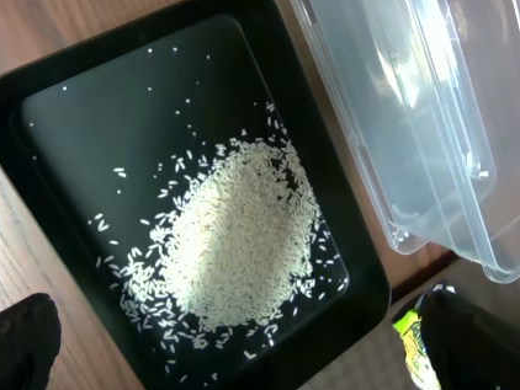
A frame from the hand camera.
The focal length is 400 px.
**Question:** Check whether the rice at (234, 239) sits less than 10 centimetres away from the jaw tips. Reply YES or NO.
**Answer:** NO

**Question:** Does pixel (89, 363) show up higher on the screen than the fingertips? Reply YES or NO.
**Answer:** NO

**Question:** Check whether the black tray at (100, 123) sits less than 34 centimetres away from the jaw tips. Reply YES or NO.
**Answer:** YES

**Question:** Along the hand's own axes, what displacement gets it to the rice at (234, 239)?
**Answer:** left 0.2 centimetres, then down 10.2 centimetres, then forward 17.2 centimetres

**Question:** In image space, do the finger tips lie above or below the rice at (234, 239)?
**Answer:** below

